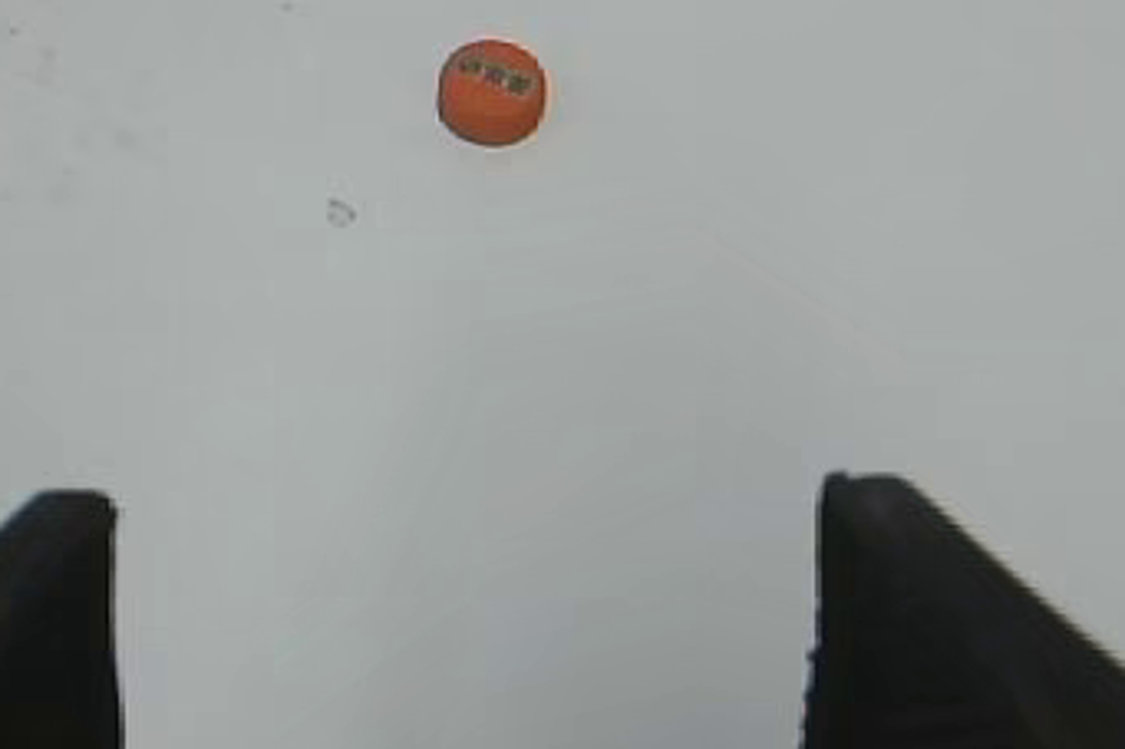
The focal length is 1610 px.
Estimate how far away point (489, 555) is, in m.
0.360
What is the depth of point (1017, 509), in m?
0.378
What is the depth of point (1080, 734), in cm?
8.4
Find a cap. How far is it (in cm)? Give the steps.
Position in the image: (493, 90)
Endpoints: (437, 92), (546, 92)
Apparent size = 546 - 437 = 109 px
Real size ~ 2.9 cm
Distance = focal length * real size / apparent size = 1610 * 2.9 / 109 = 42.8 cm
